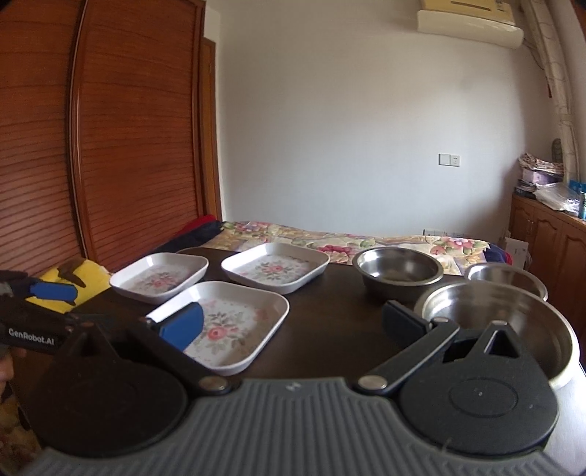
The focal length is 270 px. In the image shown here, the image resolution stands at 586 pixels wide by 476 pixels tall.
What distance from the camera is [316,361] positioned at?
22.3 cm

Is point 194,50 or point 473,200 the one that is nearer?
point 194,50

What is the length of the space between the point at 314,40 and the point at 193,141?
1402 millimetres

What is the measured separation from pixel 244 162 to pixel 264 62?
35.87 inches

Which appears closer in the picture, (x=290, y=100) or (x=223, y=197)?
(x=290, y=100)

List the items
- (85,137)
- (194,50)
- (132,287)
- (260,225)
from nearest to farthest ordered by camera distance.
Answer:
(132,287), (85,137), (194,50), (260,225)

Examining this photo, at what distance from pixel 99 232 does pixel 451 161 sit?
2164 mm

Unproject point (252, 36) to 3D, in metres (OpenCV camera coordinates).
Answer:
(-0.404, -1.810, 1.849)

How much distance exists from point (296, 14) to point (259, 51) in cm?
48.0

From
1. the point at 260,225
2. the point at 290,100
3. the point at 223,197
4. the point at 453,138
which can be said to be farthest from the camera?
the point at 223,197

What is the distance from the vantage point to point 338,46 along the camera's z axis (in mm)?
1713

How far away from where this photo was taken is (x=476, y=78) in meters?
1.47

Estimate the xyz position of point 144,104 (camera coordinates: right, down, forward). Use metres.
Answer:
(-0.620, -0.557, 0.856)

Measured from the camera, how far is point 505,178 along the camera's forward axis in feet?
5.34

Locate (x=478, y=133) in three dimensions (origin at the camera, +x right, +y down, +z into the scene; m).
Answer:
(1.362, -0.830, 1.613)

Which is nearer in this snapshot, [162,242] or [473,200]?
[162,242]

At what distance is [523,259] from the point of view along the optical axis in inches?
53.86

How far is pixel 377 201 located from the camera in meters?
2.01

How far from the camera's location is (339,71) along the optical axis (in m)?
1.78

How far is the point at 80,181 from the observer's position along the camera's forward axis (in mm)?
644

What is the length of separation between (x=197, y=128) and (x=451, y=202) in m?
1.81

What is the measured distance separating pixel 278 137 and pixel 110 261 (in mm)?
1654

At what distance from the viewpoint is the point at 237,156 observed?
87.51 inches
